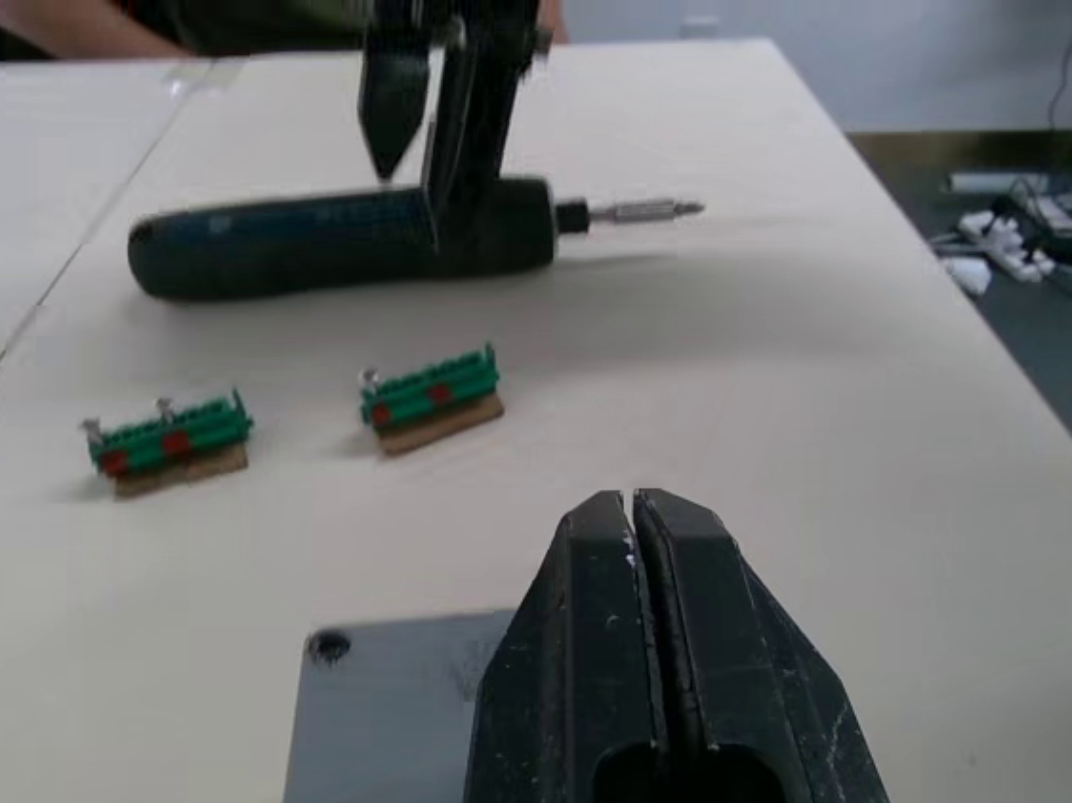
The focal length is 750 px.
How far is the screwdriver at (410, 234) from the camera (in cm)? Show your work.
Physical span ~ 24.8 cm
Edges: (131, 261), (702, 207)
Apparent span = sqrt((702 - 131)**2 + (261 - 207)**2) = 574 px
Distance from the camera = focal length * physical span / apparent span = 750 * 24.8 / 574 = 32.4 cm
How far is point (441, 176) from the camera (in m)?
0.279
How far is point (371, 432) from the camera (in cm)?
26.3
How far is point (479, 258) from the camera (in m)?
0.315
